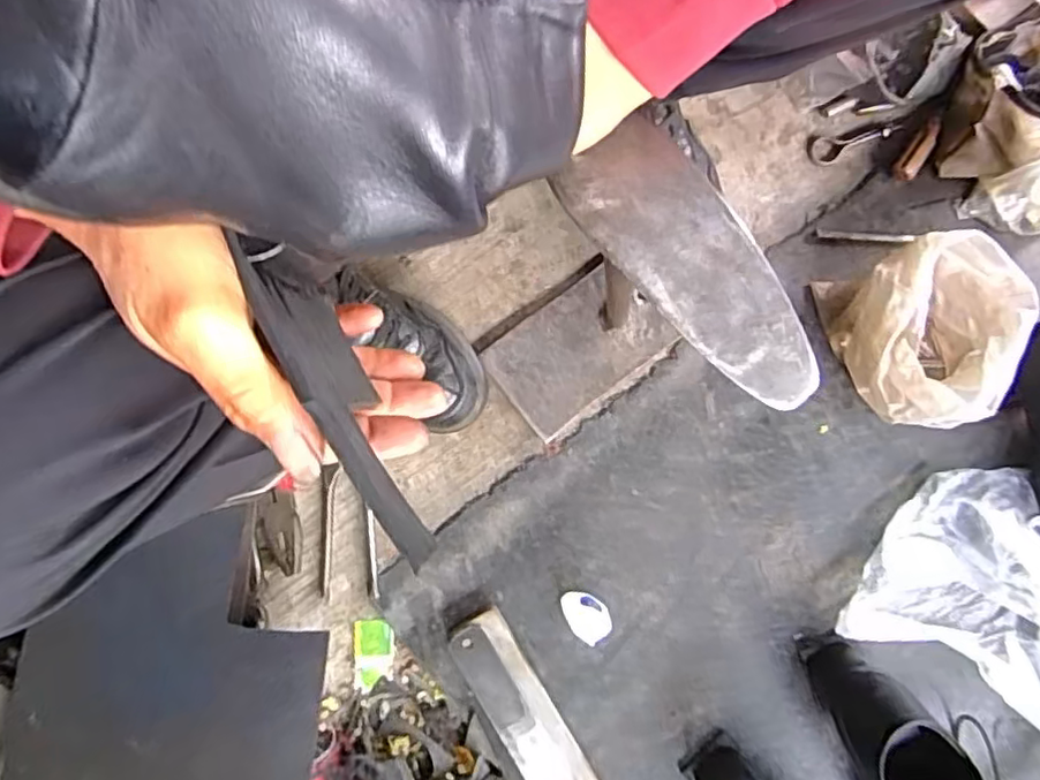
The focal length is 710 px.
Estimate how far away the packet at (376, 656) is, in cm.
61.5
